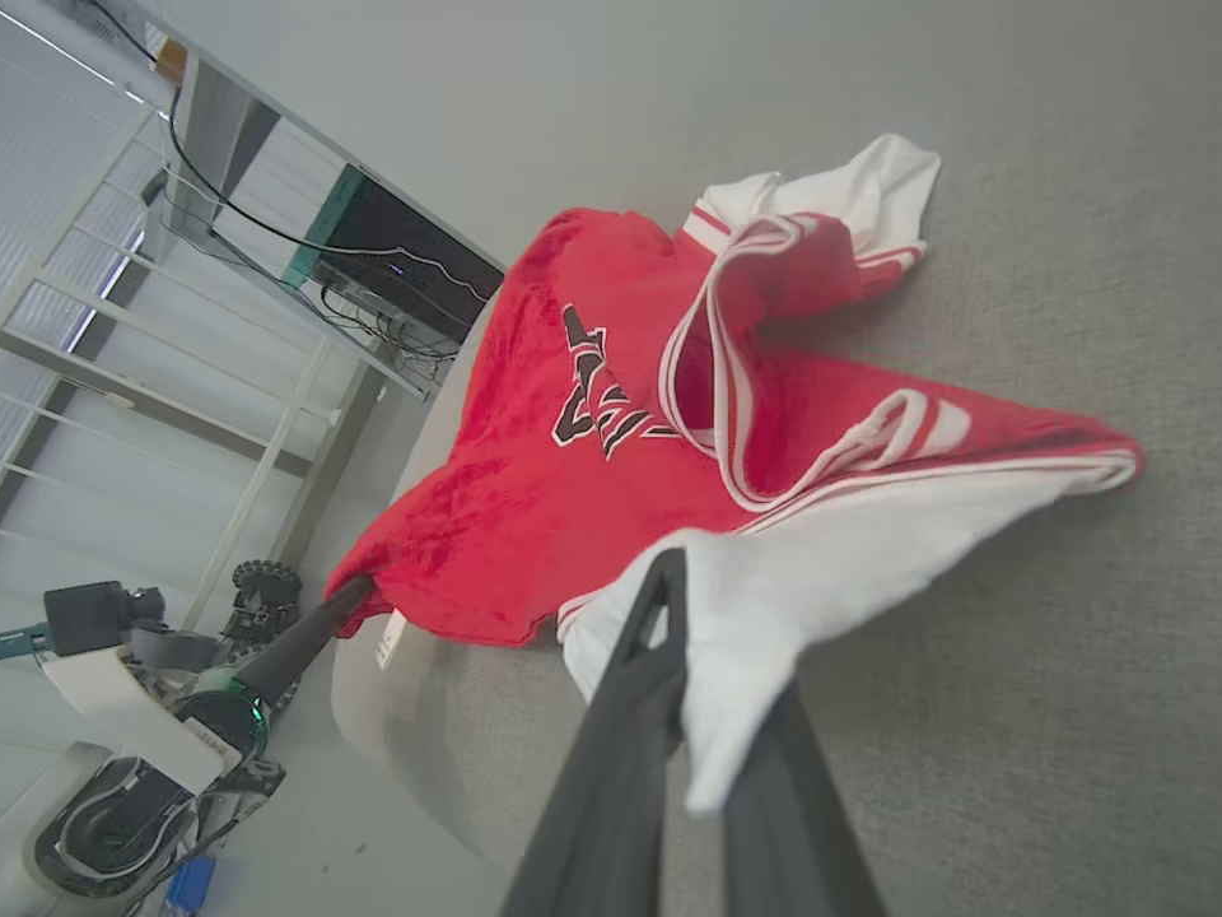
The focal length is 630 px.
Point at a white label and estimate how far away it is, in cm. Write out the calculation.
Position in the image: (220, 746)
Edge pixels: (195, 718), (234, 766)
Apparent span = √((234 - 195)² + (766 - 718)²) = 62 px
Actual span ≈ 2.9 cm
Depth = focal length · actual span / apparent span = 630 · 2.9 / 62 = 29.5 cm
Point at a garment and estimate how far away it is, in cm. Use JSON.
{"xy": [611, 329], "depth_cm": 29.0}
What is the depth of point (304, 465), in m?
2.202
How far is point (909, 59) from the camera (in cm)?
29.1
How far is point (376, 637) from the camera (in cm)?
49.0
